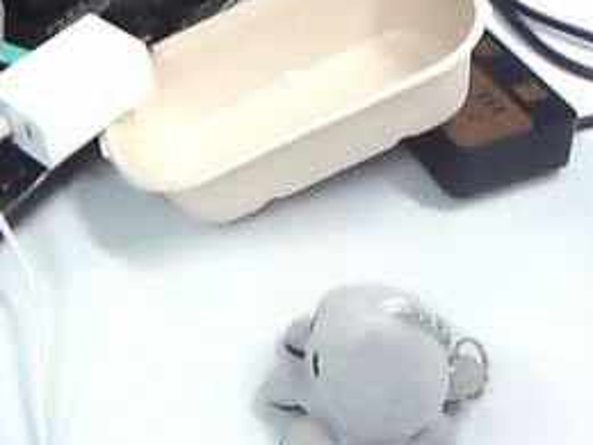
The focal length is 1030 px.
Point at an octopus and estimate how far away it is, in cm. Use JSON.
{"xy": [372, 386], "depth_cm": 38.5}
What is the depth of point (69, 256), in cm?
48.7
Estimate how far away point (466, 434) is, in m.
0.41
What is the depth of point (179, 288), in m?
0.47
